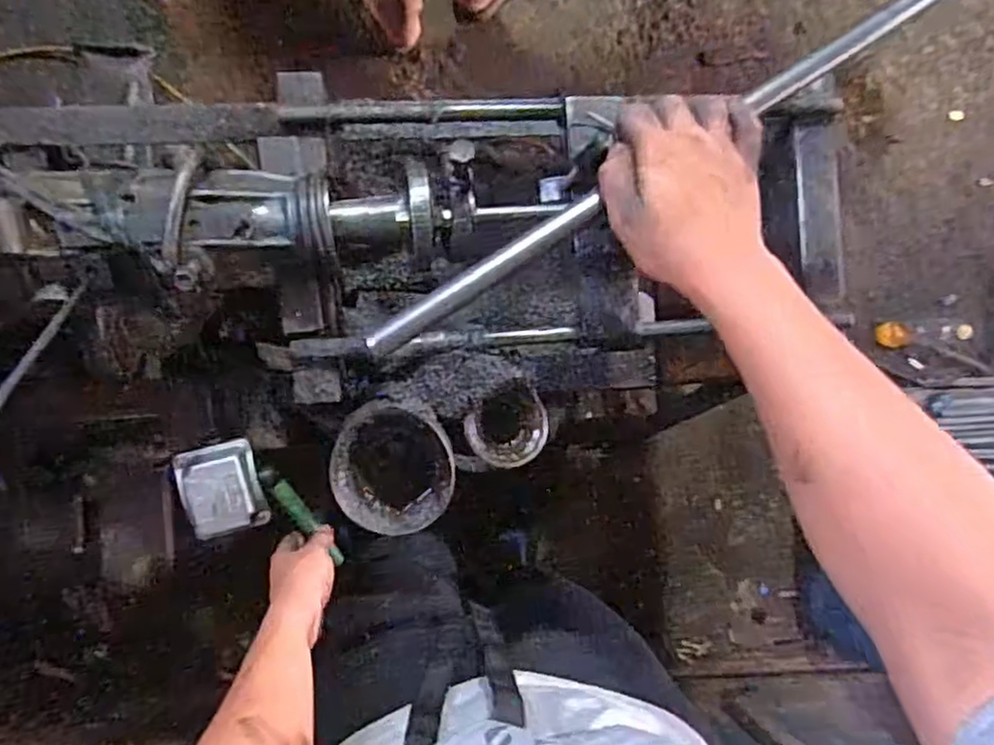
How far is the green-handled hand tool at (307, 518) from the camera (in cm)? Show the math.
Edges: (261, 470), (341, 564)
True span parallel to the image plane ≈ 12.6 cm
Span in the image = sqrt((341 - 261)^2 + (564 - 470)^2) = 123 px
Focal length ≈ 700 px
Depth = focal length * true span / span in the image = 700 * 12.6 / 123 = 71.7 cm
